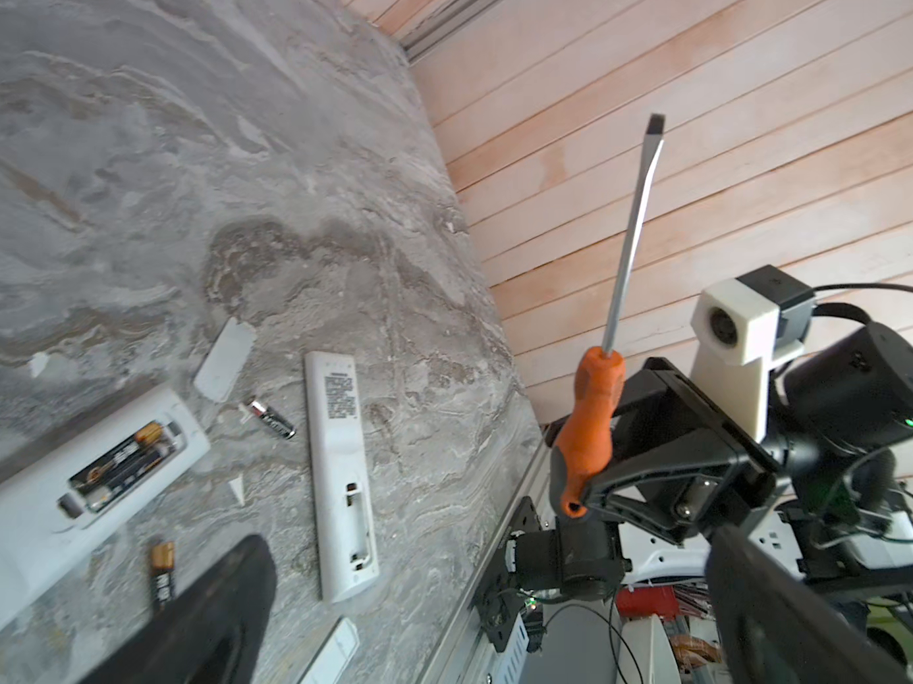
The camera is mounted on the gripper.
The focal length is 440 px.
**Question:** left or right for the white remote at <341, 482>
**Answer:** left

**Question:** Would the gripper still be short of the white remote at <341, 482> after advancing 0.29 m in the direction it points? Reply YES or NO.
**Answer:** NO

